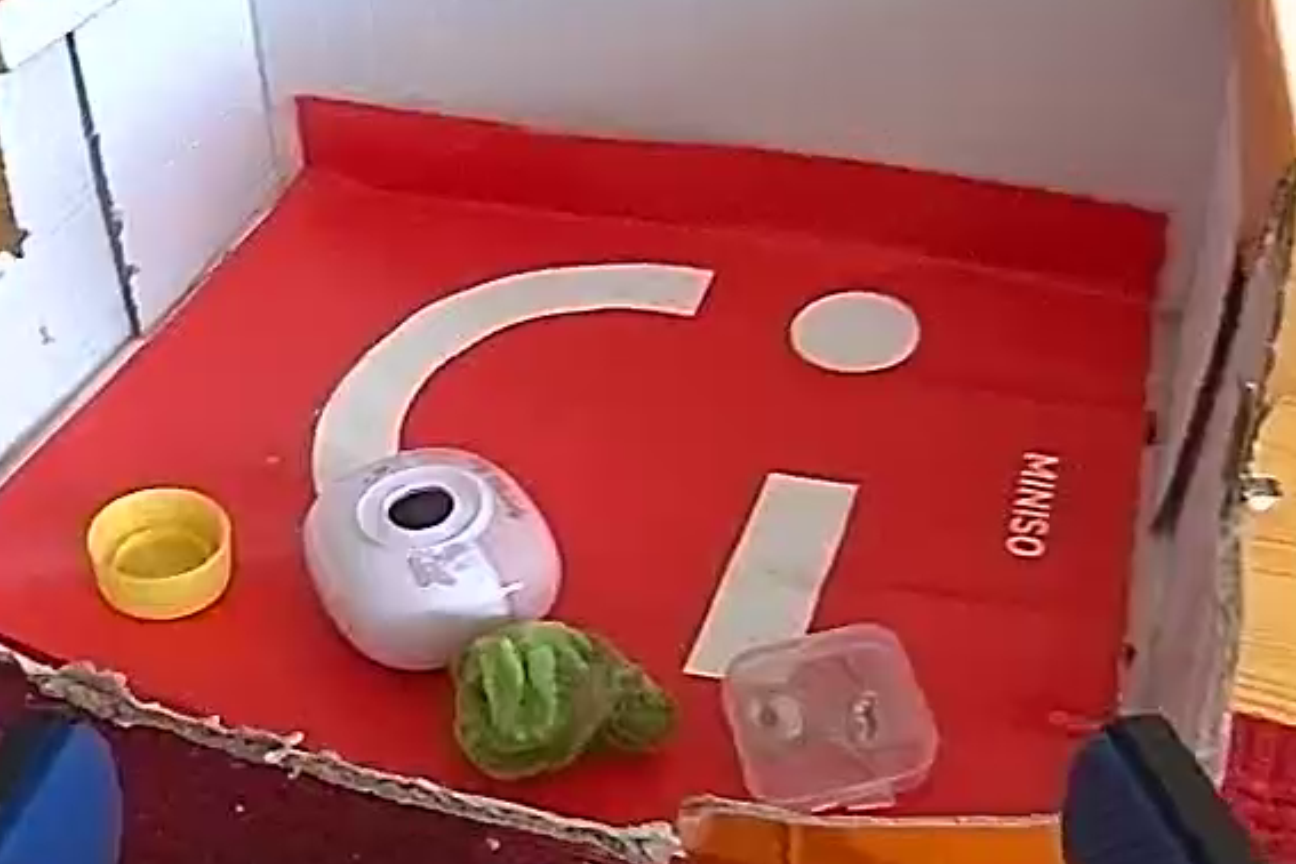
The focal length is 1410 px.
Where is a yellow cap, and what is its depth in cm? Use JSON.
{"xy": [165, 552], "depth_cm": 29.3}
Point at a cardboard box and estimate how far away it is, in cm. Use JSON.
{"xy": [293, 108], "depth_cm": 42.0}
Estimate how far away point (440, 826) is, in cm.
24.7
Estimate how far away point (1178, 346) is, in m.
0.335
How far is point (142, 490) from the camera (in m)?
0.319
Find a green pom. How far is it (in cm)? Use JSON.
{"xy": [547, 696], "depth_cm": 23.1}
